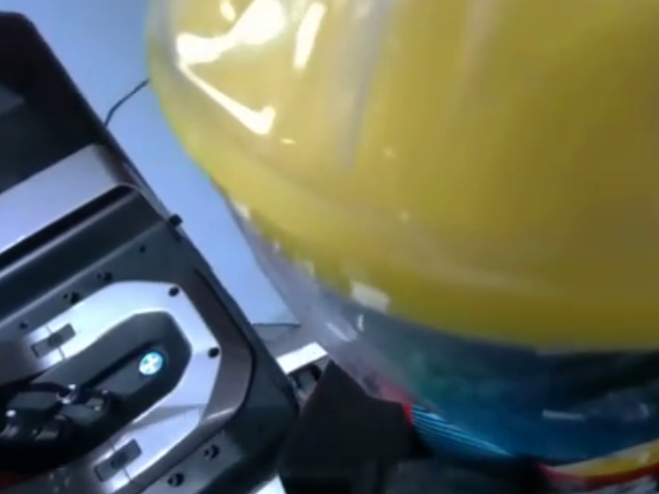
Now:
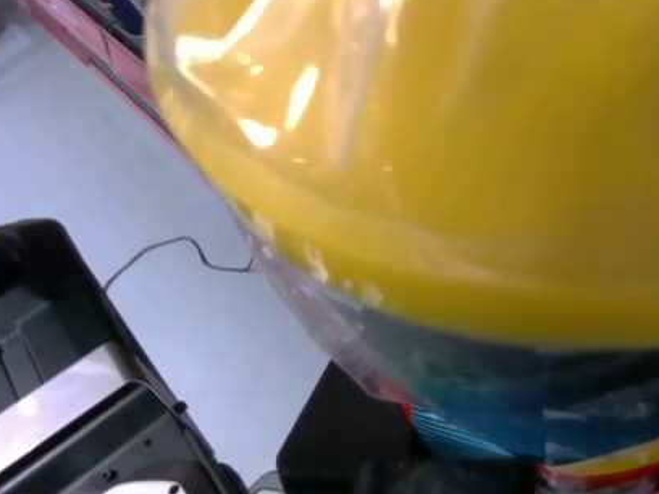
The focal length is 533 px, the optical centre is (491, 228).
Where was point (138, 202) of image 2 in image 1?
[137, 26]
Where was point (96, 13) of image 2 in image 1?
out of view
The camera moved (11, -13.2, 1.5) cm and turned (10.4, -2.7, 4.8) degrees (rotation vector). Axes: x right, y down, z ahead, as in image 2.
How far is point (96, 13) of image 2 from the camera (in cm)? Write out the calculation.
Match in image 1: out of view, so can't triangulate
Depth ≈ 53.7 cm
